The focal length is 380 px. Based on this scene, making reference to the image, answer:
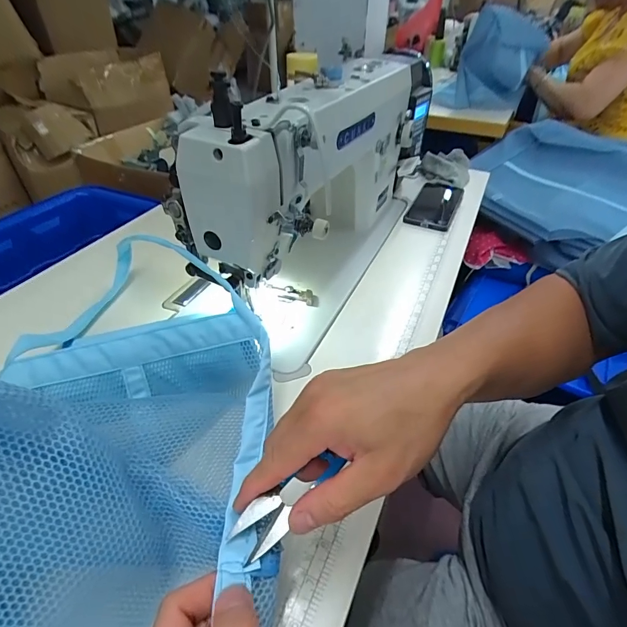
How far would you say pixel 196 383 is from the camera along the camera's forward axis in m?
0.362

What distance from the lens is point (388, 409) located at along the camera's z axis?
0.723 ft

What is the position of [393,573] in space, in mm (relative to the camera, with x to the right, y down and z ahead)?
(88, 285, 417)

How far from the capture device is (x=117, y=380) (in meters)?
0.351

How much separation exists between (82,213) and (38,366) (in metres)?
0.871

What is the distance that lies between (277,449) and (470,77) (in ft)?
4.903

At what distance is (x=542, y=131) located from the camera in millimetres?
1219

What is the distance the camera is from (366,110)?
0.473 meters

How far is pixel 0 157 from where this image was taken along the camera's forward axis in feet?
6.293

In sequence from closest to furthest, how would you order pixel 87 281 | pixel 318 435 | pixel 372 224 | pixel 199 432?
1. pixel 318 435
2. pixel 199 432
3. pixel 87 281
4. pixel 372 224

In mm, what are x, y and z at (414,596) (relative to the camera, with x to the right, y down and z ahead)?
(103, 287, 385)

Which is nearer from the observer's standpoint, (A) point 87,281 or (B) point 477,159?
(A) point 87,281

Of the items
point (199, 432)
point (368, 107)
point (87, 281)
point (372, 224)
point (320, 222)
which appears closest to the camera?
point (199, 432)

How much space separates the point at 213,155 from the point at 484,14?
1.379 meters

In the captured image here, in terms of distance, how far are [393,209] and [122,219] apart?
2.557 ft

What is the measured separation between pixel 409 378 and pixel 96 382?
0.281 metres

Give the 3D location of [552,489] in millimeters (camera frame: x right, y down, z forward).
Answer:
(198, 146, 314)

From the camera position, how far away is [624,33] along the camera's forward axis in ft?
3.961

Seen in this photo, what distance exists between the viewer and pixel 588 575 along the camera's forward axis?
0.860 ft

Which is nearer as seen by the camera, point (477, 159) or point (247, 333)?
point (247, 333)

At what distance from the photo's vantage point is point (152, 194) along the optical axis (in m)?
1.127

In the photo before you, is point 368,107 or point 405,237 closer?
point 368,107

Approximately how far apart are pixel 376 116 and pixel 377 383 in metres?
0.410
